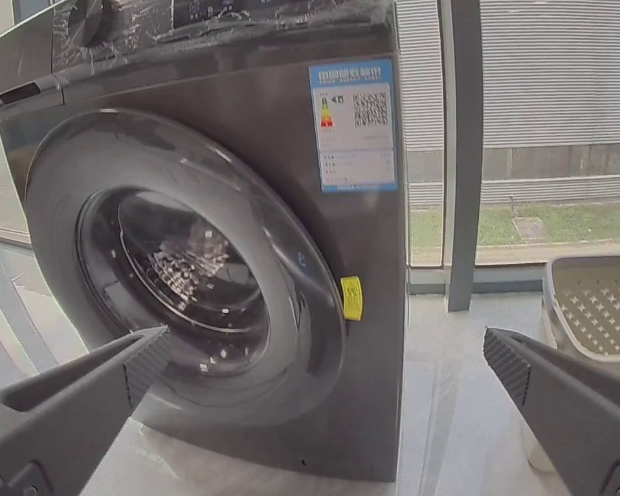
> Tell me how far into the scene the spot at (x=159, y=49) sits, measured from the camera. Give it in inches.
Approximately 9.8 in.
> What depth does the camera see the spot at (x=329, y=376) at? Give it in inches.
I'd say 16.8 in.
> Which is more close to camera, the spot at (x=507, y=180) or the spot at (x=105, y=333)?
The spot at (x=105, y=333).
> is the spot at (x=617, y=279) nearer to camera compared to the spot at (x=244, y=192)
no
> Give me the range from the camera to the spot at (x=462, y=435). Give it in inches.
Around 25.0 in.
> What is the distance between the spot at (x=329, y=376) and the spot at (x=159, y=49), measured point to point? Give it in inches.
Somewhere around 16.2 in.
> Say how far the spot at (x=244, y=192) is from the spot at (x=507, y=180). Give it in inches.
I'd say 31.2 in.
